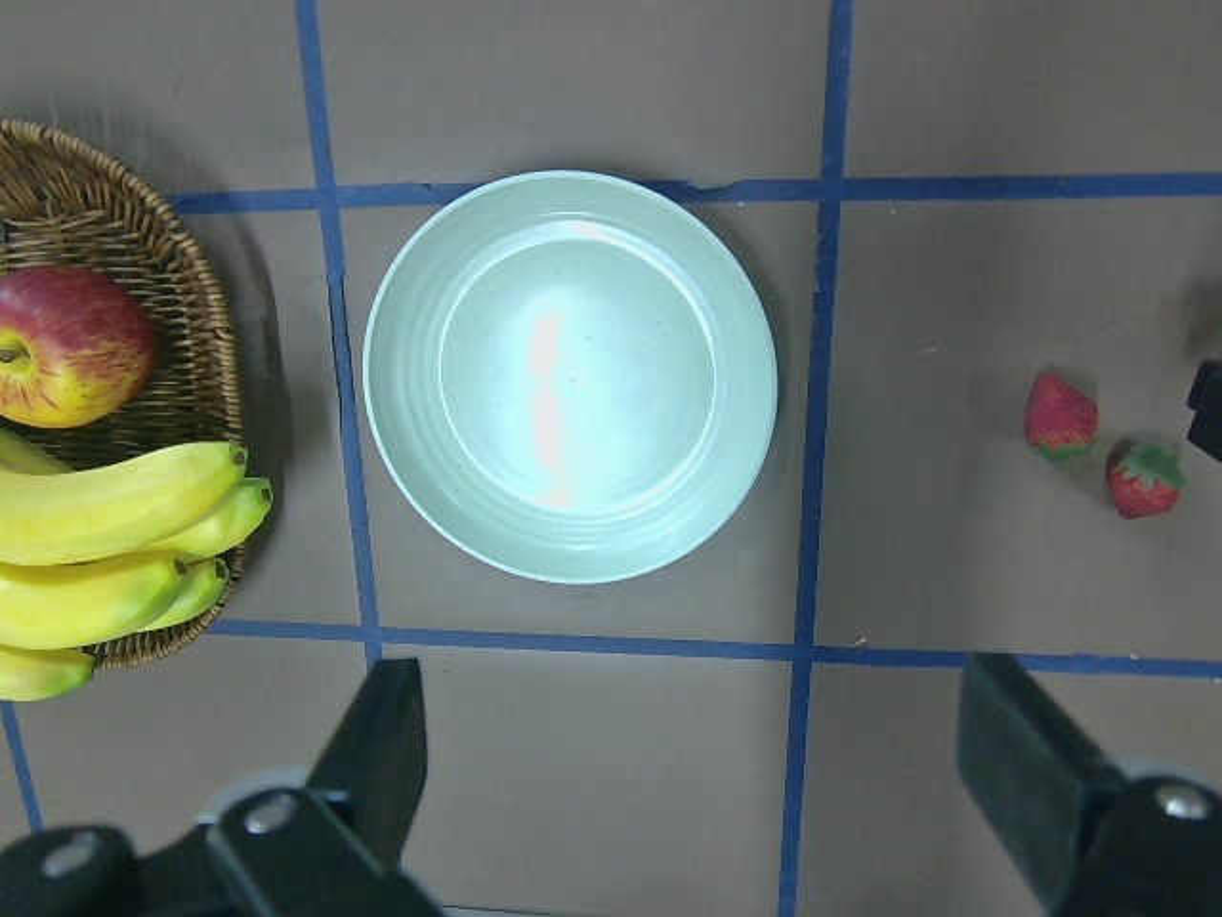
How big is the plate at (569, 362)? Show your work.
True size ≈ 19.7 cm
Edges: (363, 378), (776, 378)
Size in pixels = 776 - 363 = 413 px
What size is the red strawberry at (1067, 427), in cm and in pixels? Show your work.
True size ≈ 3.2 cm
Edges: (1030, 400), (1090, 444)
Size in pixels = sqrt((1090 - 1030)^2 + (444 - 400)^2) = 74 px
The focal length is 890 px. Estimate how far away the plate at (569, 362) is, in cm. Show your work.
Depth = focal length * true size / size in pixels = 890 * 19.7 / 413 = 42.5 cm
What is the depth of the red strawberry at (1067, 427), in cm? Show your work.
Depth = focal length * true size / size in pixels = 890 * 3.2 / 74 = 38.5 cm
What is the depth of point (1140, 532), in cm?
43.6
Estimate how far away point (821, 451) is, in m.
0.441
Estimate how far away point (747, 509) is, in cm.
45.4
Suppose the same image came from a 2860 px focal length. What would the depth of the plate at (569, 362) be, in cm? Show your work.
Depth = focal length * true size / size in pixels = 2860 * 19.7 / 413 = 136.4 cm
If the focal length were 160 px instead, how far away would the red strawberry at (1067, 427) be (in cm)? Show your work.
Depth = focal length * true size / size in pixels = 160 * 3.2 / 74 = 6.9 cm
